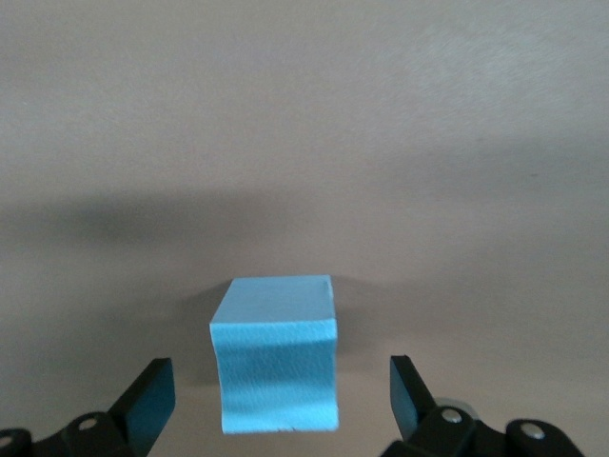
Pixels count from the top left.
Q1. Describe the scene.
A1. A light blue block with a foam-like look sits on a plain greyish-beige surface. Two black gripper fingers reach in from the bottom corners, one on either side of it. Soft shadows fall across the surface.

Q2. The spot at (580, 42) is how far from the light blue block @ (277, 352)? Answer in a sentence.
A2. The vector from the light blue block @ (277, 352) to the spot at (580, 42) has a length of 219 mm.

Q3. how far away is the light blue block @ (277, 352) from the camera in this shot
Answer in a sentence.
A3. The light blue block @ (277, 352) appears at a camera distance of 155 mm.

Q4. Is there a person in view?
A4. No, there is no person in view.

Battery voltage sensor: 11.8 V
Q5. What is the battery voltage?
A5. 11.8 V

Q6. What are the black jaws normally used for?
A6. They are normally used for gripping and holding objects.

